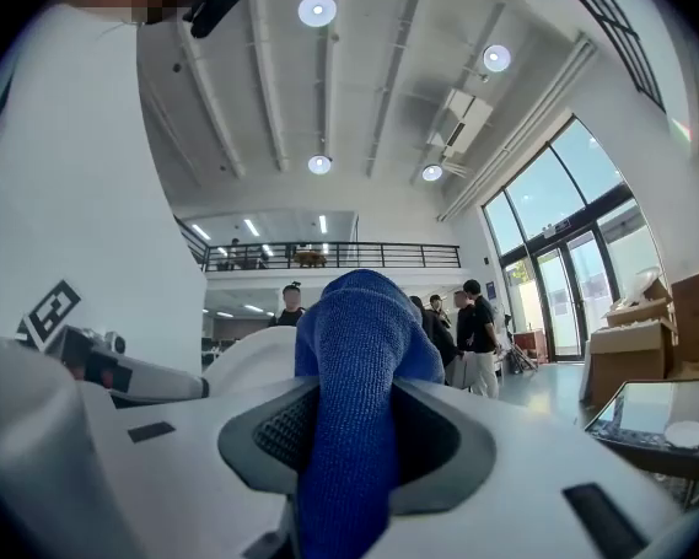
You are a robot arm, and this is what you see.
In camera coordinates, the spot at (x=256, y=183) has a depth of 548 cm.
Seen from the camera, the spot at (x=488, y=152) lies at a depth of 340 cm.
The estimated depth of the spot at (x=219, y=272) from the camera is 446 cm.
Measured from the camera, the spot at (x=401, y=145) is 449 cm away.
